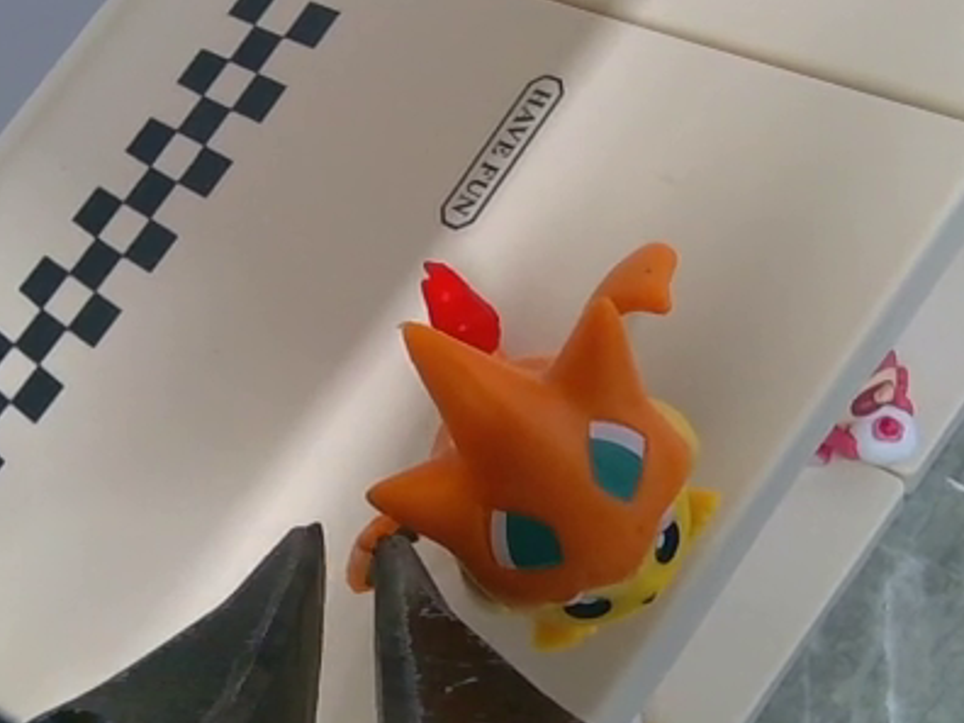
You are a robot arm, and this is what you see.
The approach-axis offset between the TCP and the cream board near 247,390 is 2.7 inches.
The TCP must translate sideways to align with the cream board near 247,390, by 1.1 inches left.
To line the gripper up with the orange spiky creature near 553,480, it needs to move 1.0 inches right.
